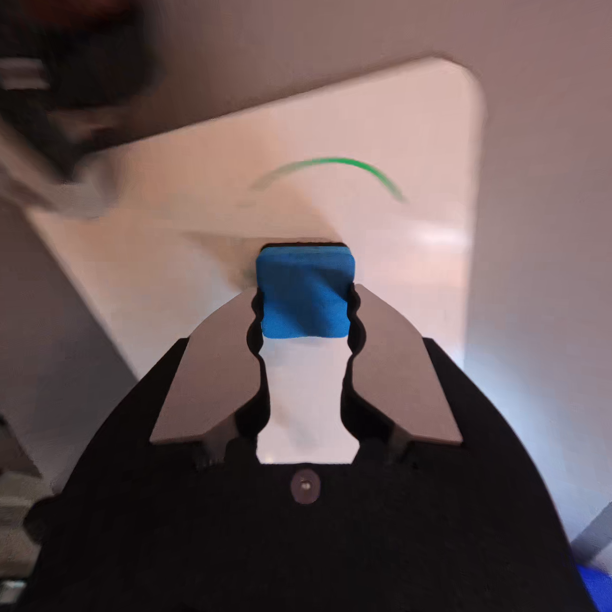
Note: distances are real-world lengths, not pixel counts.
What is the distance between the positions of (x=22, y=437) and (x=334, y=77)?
0.34 m

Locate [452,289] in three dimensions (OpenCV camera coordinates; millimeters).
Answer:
(91, -10, 159)

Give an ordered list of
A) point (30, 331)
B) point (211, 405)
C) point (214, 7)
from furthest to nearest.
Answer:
point (30, 331)
point (214, 7)
point (211, 405)

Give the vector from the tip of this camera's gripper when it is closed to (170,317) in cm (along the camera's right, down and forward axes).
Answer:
(-8.8, 1.6, 2.2)

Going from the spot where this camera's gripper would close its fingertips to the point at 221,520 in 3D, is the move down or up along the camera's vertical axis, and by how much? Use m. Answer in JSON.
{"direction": "down", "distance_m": 0.046}

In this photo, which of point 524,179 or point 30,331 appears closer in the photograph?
point 524,179

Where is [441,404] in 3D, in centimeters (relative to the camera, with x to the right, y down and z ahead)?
(3.7, 2.7, 6.9)

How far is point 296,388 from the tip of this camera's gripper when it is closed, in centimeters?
8.6

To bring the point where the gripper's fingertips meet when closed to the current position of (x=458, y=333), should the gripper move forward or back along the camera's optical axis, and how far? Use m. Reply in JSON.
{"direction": "forward", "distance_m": 0.029}

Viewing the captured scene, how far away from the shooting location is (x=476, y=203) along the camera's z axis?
137mm

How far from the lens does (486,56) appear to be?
11.2cm

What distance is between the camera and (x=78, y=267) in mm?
151

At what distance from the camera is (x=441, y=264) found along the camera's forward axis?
15.2 cm

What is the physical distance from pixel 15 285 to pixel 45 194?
0.332ft

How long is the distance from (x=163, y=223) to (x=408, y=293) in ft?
0.48

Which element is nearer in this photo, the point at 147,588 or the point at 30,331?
the point at 147,588

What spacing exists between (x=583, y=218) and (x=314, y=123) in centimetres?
15.5

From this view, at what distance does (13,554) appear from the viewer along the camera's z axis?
181.2cm

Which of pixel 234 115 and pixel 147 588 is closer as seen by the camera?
pixel 147 588

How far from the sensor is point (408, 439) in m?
0.06

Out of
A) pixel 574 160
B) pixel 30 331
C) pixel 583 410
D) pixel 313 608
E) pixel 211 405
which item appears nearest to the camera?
pixel 313 608

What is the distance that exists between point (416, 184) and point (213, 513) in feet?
0.50

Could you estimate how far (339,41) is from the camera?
0.11m

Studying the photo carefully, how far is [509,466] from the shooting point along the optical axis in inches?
2.22

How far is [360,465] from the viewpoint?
5.5 cm

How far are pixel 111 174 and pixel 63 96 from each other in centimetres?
6.4

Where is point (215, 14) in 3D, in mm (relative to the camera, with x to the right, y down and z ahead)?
(-37, -119, 105)
